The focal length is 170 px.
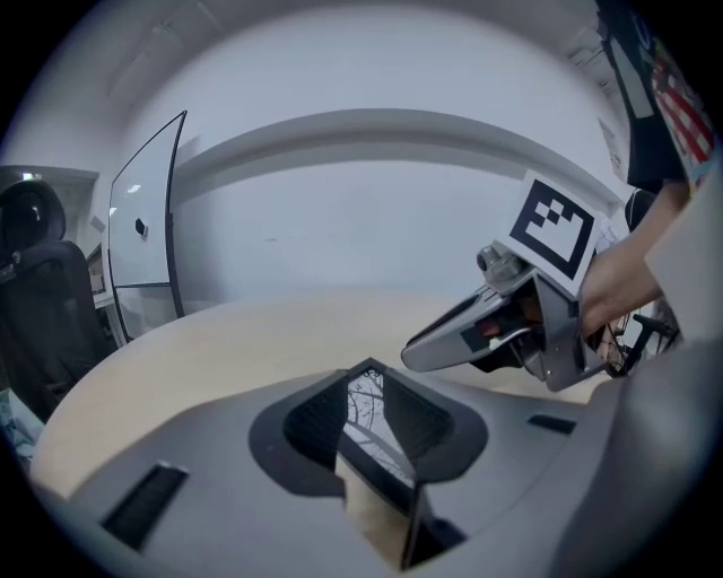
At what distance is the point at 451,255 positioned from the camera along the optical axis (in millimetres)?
716

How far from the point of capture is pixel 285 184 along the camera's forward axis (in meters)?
0.699

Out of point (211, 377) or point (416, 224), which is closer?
point (211, 377)

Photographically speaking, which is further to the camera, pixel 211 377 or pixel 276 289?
pixel 276 289

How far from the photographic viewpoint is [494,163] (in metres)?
0.583

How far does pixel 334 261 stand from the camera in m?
0.777

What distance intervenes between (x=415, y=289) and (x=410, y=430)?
2.410 feet

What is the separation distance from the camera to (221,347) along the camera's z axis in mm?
307

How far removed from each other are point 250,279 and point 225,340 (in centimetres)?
61.1

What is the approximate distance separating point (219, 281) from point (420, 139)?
1.331 metres

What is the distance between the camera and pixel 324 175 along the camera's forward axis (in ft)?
2.220

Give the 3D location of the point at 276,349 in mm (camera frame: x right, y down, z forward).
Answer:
(-170, 123, 311)

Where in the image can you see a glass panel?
(142, 227)

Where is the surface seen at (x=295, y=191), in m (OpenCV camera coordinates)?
(-0.307, -0.457, 0.706)

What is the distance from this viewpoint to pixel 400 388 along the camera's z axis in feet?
0.300

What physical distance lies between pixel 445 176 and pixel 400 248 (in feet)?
1.297

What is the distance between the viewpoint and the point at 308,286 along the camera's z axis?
823 millimetres
